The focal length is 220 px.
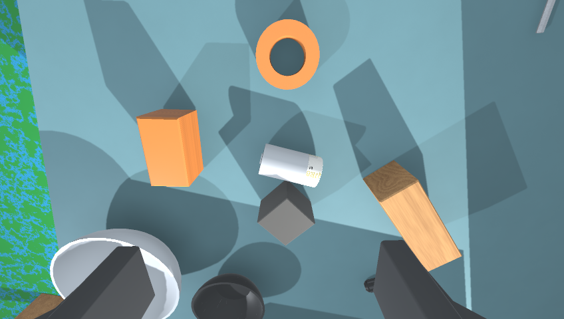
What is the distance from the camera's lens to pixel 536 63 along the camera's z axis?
0.686 feet

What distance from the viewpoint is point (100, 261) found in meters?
0.29

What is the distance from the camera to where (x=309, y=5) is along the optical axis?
0.19 meters

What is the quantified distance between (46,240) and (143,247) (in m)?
1.50

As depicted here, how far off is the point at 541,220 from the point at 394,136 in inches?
9.15

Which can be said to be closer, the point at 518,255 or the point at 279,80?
the point at 279,80

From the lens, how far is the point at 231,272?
0.31m

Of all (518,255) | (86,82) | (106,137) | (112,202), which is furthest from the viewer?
(518,255)

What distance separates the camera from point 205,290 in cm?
30.4

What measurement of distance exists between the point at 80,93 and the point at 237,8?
0.18 meters

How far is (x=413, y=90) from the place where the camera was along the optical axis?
219 mm

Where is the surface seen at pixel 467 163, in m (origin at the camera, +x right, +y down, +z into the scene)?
(0.209, 0.004, 0.248)

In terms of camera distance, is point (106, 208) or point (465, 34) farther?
point (106, 208)

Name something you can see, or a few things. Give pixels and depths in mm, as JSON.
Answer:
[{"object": "bowl", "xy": [228, 298], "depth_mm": 326}, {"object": "block", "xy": [286, 212], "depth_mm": 223}, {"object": "battery", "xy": [290, 165], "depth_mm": 215}]

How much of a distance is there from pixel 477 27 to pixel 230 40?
22.5 cm

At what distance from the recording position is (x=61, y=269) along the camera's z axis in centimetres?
25.5

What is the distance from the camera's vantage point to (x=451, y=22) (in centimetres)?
19.7

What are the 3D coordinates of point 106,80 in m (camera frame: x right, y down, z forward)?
(-0.173, -0.078, 0.217)
